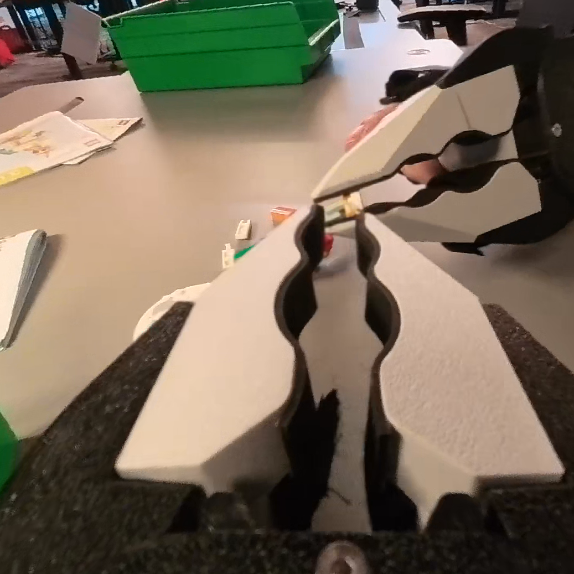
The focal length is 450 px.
The photo places the spot at pixel (112, 80) at a depth of 0.79 m.
Of the tiny tan-and-white plastic lego assembly at (342, 209) and the loose bricks at (243, 230), the one sitting further away is the loose bricks.
The scene depth at the grey table at (163, 208) is 0.38 m.
Measured from the camera, the closer of the spot at pixel (208, 213) and the spot at pixel (559, 165) is the spot at pixel (559, 165).
The scene depth at the spot at pixel (202, 246) is 0.32 m.
